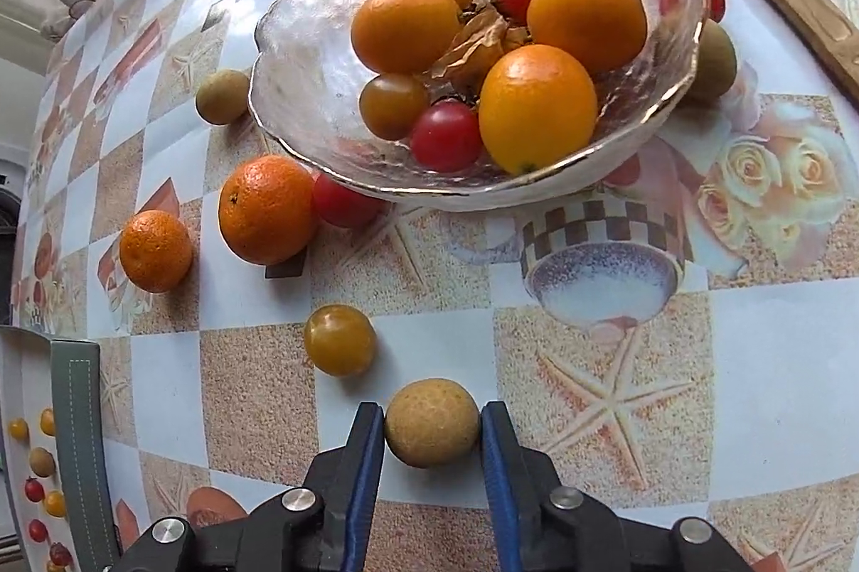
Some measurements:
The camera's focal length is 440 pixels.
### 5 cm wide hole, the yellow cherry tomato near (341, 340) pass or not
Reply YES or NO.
YES

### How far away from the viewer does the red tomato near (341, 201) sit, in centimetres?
approximately 13.2 cm

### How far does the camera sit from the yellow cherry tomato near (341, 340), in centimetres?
approximately 12.9 cm

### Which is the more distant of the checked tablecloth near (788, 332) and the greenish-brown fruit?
the greenish-brown fruit

